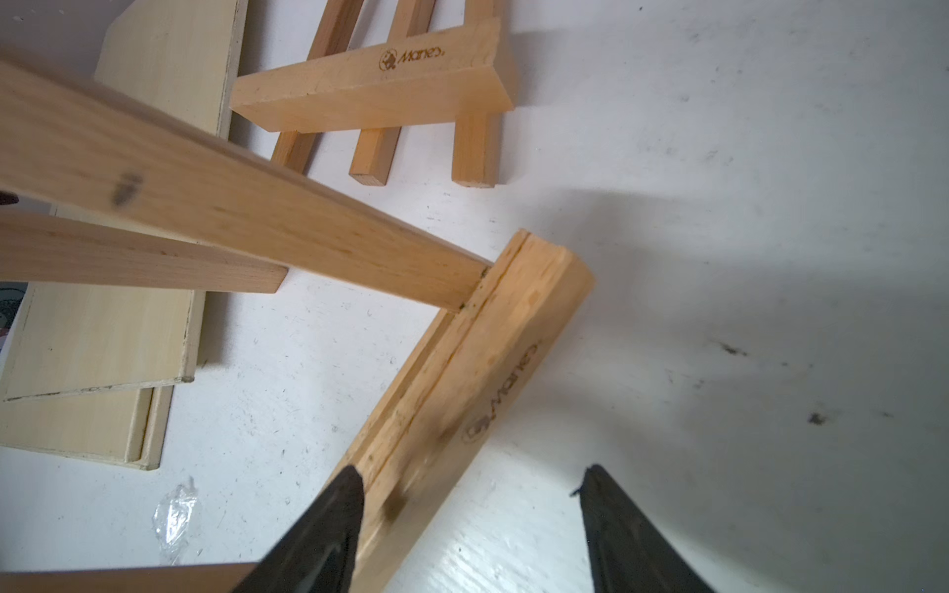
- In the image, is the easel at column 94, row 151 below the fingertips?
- no
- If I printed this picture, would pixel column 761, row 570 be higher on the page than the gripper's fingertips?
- no
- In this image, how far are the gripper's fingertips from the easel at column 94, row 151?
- approx. 10.5 cm
